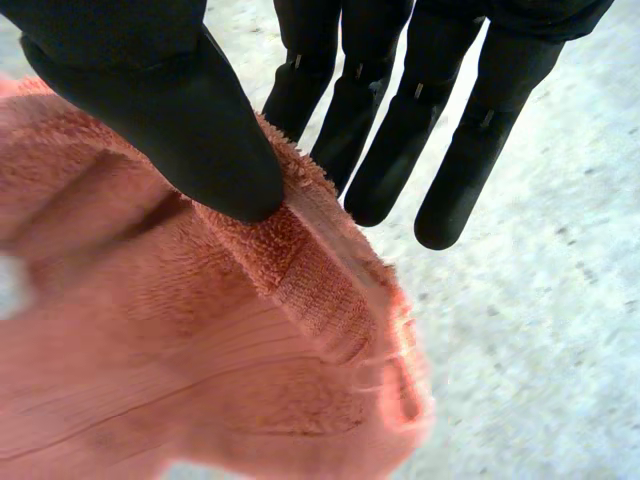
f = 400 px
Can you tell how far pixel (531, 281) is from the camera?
61.1 cm

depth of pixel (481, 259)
61.8 cm

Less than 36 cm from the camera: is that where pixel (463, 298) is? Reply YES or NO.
NO

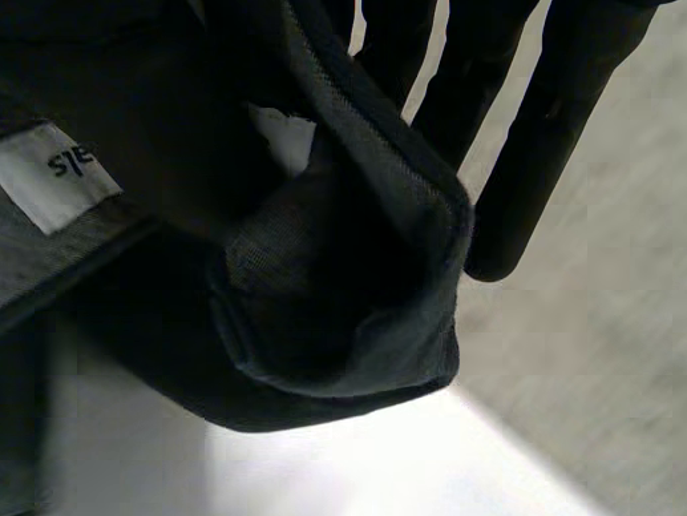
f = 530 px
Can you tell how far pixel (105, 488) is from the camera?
22.1 cm

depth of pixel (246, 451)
29.2 cm

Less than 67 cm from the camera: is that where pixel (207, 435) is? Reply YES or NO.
YES

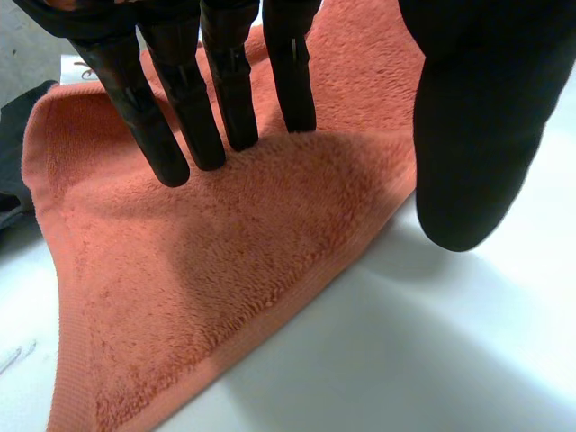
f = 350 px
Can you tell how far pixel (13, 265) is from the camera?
23.7 cm

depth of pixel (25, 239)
25.1 cm

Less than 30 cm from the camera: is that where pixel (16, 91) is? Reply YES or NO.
NO

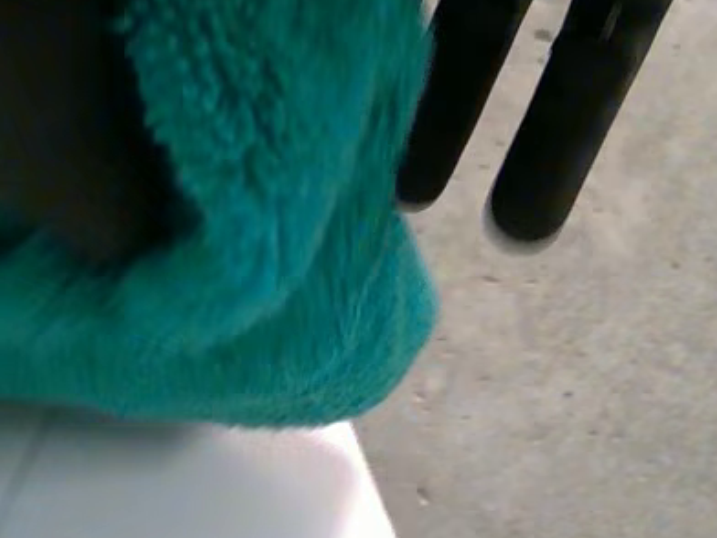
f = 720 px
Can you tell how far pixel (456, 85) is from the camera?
15.9 cm

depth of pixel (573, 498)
58.1 cm

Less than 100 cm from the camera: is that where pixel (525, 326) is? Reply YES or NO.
YES

